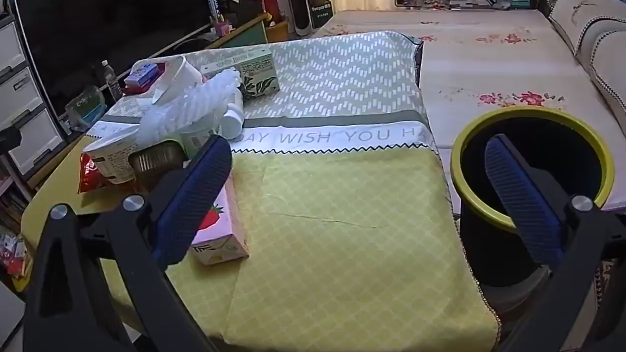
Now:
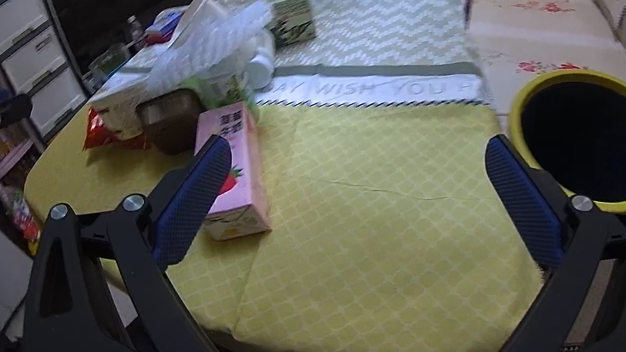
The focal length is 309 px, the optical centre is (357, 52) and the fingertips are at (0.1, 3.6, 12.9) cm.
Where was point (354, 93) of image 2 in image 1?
[312, 141]
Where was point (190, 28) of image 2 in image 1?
[173, 90]
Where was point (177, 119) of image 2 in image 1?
[165, 168]
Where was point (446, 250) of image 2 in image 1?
[390, 266]
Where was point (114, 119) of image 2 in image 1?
[109, 167]
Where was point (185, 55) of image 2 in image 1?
[173, 117]
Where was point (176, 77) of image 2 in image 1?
[164, 132]
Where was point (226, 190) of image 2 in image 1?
[211, 224]
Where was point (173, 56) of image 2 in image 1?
[161, 116]
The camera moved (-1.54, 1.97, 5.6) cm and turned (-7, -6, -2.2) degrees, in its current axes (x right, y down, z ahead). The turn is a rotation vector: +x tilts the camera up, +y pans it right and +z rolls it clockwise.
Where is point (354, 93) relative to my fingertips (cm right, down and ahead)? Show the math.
In image 1: (312, 141)
Lens distortion: too large to triangulate
Estimated depth: about 32.3 cm
Right of the camera = (x - centre x) * depth / focal length = (354 - 357) * 32.3 / 309 = -0.3 cm
Down from the camera = (y - centre y) * depth / focal length = (93 - 52) * 32.3 / 309 = 4.3 cm
From the fingertips = (right, down, depth) - fingertips = (-0.3, 4.3, 32.3) - (0.1, 3.6, 12.9) = (-0.4, 0.7, 19.4) cm
Between the fingers? no
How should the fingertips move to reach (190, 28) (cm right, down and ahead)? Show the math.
In image 1: (173, 90)
Lens distortion: too large to triangulate
Estimated depth: about 27.1 cm
Right of the camera: about -16.4 cm
Down from the camera: about -2.4 cm
From the fingertips = (right, down, depth) - fingertips = (-16.4, -2.4, 27.1) - (0.1, 3.6, 12.9) = (-16.5, -6.0, 14.2) cm
Between the fingers? no
